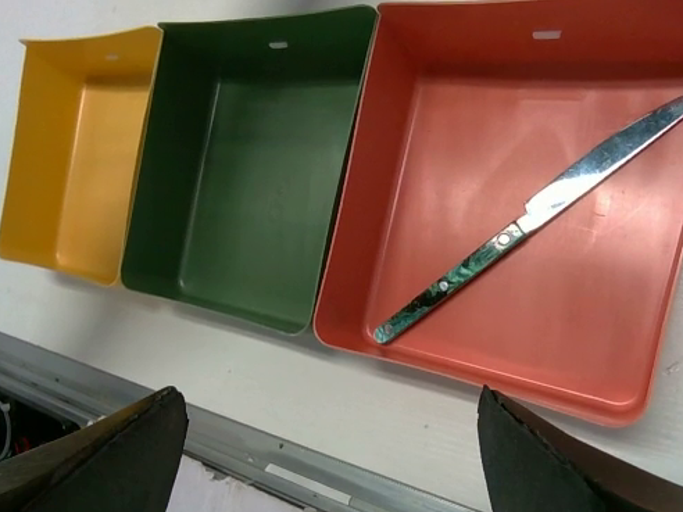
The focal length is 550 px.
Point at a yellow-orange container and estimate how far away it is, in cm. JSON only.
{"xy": [83, 100], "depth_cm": 53.7}
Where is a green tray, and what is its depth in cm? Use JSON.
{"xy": [253, 101], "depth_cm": 43.2}
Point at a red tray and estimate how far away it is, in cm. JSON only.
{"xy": [487, 95], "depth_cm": 33.9}
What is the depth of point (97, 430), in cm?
10.7
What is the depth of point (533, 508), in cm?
10.4
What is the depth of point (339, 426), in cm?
38.4
